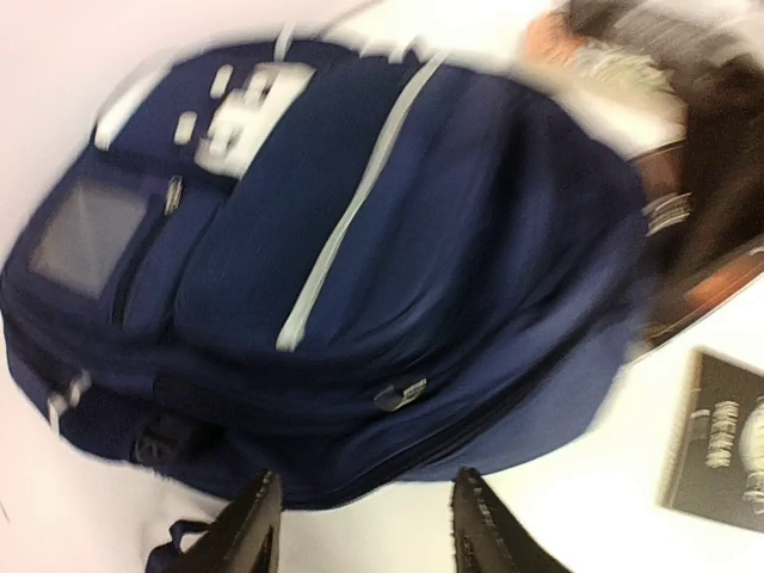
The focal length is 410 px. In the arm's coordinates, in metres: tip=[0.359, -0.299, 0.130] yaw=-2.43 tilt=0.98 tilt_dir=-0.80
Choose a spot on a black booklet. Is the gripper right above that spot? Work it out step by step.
Black booklet: pixel (707, 444)
Spot straight below the gripper: (395, 490)
Error right in the image ≈ 0.197 m
Error up in the image ≈ -0.002 m
Image right, in the arm's axes = (cos(yaw), sin(yaw)) = (cos(-2.43), sin(-2.43)) = (-0.757, -0.653)
Image up, in the arm's axes = (-sin(yaw), cos(yaw)) = (0.653, -0.757)
Move = error right × image right + error up × image up = 0.197 × (-0.757, -0.653) + (-0.002) × (0.653, -0.757) = (-0.150, -0.127) m
Target = tip + move = (0.359, -0.299) + (-0.150, -0.127) = (0.209, -0.426) m
Distance to move = √((-0.150)² + (-0.127)²) = 0.197 m
Lined up (within 0.02 m)? 0.197 ≥ 0.02, so no
